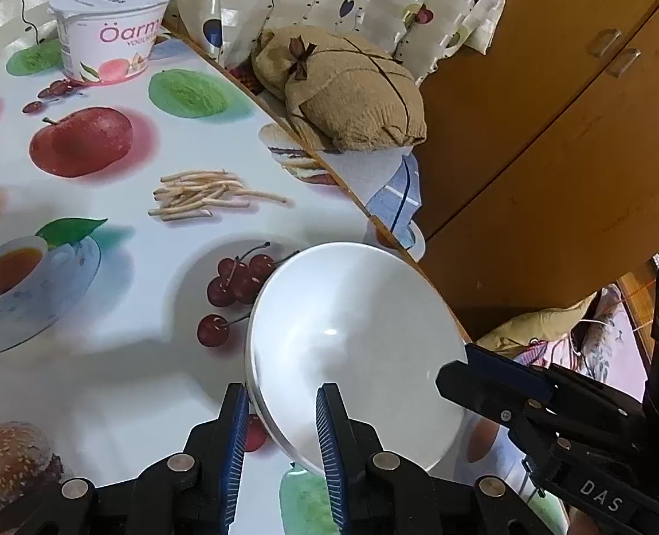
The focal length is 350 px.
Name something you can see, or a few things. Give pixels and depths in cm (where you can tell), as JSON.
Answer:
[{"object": "wooden cupboard", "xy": [568, 122]}, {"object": "tabletop", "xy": [144, 277], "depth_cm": 17.6}]

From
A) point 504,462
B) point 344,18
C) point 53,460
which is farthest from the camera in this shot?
point 344,18

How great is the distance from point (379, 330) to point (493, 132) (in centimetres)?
78.0

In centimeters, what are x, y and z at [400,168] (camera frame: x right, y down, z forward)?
(13.9, -19.1, 65.2)

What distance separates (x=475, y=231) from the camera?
91.3 cm

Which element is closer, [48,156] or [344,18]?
[48,156]

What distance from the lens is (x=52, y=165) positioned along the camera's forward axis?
181 mm

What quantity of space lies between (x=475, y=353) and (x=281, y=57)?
1.622ft

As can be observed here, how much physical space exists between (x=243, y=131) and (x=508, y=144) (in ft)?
2.361

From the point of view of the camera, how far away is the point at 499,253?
0.889m

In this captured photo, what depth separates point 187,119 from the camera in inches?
9.93

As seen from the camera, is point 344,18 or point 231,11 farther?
point 344,18

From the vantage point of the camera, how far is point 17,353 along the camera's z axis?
0.402 feet

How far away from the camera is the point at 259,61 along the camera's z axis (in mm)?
489

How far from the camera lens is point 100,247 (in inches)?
6.79

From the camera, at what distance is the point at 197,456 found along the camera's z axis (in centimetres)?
7.3

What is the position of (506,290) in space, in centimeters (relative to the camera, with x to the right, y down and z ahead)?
(51.1, 5.1, 91.8)

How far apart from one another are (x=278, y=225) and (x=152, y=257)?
0.086m
